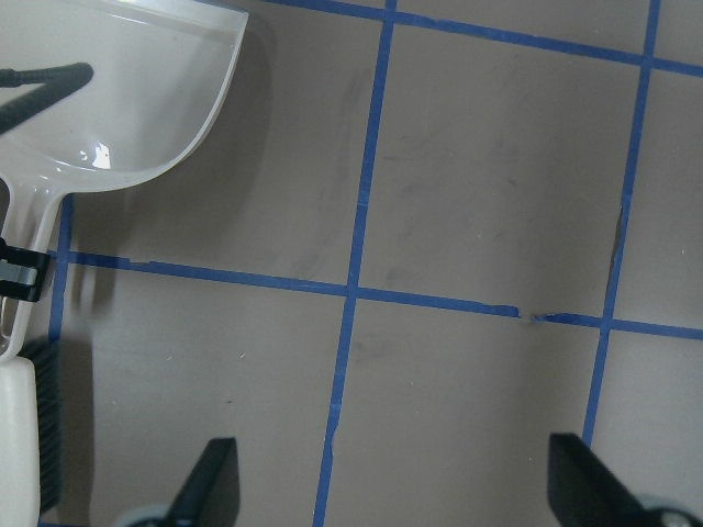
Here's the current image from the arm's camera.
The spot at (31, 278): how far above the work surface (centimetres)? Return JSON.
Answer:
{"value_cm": 9.6}
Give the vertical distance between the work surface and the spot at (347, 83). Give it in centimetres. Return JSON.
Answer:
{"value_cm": 0.0}
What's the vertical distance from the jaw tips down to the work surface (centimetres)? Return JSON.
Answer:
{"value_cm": 28.6}
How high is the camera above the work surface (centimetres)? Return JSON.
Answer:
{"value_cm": 43.9}
